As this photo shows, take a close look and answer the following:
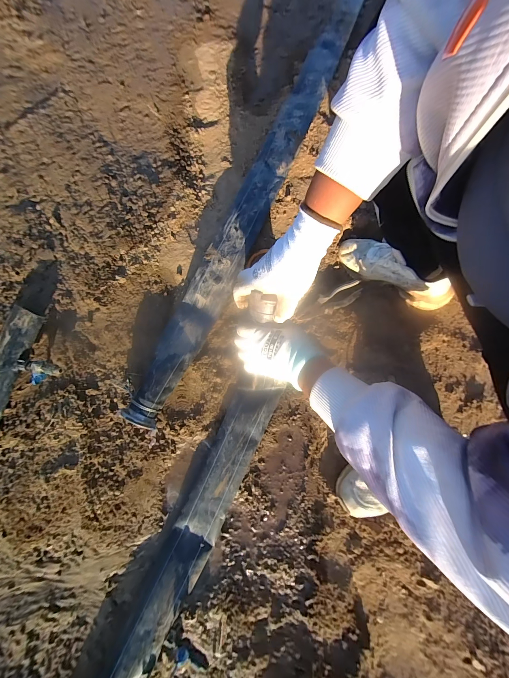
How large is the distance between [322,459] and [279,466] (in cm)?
10.2

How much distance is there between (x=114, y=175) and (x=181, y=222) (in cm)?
25.5

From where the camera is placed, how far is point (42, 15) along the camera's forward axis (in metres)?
0.864

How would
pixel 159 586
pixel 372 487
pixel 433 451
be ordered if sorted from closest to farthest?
1. pixel 433 451
2. pixel 372 487
3. pixel 159 586

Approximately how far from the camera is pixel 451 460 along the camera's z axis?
0.225 m

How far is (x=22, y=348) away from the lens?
0.571 m

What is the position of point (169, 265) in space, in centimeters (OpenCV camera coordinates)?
(-21.3, -18.4, 65.7)

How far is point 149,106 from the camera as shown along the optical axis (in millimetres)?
774

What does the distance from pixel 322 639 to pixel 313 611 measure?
0.065m

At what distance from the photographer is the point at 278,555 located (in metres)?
0.560

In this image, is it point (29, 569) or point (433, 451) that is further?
point (29, 569)

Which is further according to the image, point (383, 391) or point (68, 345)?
point (68, 345)

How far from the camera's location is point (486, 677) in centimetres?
53.7

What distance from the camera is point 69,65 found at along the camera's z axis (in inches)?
32.31

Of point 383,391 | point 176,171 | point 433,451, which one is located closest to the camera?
point 433,451

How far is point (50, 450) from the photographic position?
0.558 metres

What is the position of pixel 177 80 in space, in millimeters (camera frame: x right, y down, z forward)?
(-234, -790, 801)

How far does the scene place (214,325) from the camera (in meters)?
0.634

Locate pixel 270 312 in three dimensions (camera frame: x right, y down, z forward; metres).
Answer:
(0.026, -0.042, 0.422)

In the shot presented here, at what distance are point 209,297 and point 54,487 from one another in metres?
0.517

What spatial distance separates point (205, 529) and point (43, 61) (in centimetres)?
141.8

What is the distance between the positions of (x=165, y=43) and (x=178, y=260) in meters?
0.765

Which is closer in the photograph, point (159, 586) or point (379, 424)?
point (379, 424)
